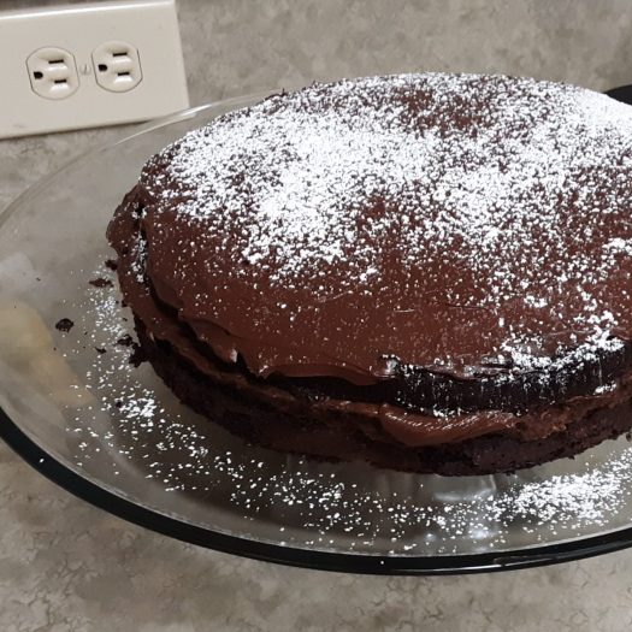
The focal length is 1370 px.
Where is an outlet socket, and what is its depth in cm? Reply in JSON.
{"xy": [52, 72], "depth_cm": 75.4}
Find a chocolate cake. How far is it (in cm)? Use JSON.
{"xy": [431, 267], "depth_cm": 58.0}
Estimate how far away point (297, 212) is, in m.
0.608
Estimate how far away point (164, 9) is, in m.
0.756
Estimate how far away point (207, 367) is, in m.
0.572
